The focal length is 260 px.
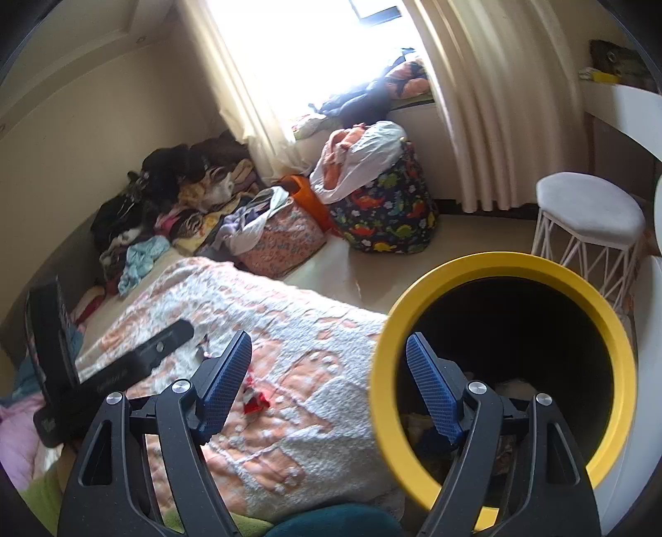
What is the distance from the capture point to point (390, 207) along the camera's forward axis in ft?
3.452

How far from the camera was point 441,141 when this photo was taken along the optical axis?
1043mm

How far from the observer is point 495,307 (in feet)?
0.816

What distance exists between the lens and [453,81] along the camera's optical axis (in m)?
0.716

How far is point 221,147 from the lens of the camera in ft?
5.436

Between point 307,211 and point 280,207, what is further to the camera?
point 307,211

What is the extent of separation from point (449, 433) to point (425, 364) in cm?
3.3

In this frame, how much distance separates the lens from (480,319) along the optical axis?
25.9 cm

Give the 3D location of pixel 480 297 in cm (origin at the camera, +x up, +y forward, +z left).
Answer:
(-2.9, 24.7, -16.9)

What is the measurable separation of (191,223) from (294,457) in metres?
1.713

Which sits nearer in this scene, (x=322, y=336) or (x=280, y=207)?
(x=322, y=336)

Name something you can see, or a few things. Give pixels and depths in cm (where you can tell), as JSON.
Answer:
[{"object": "white stool", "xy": [590, 215]}, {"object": "yellow-rimmed bin", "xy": [503, 265], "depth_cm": 23.3}]

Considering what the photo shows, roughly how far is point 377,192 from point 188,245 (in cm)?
126.8

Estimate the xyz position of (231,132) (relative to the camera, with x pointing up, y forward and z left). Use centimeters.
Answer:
(114.5, 176.1, 81.3)

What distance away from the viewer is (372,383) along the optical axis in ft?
0.564

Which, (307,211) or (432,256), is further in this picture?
(307,211)

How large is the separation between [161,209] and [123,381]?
1.762 m

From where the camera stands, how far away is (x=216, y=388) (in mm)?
79
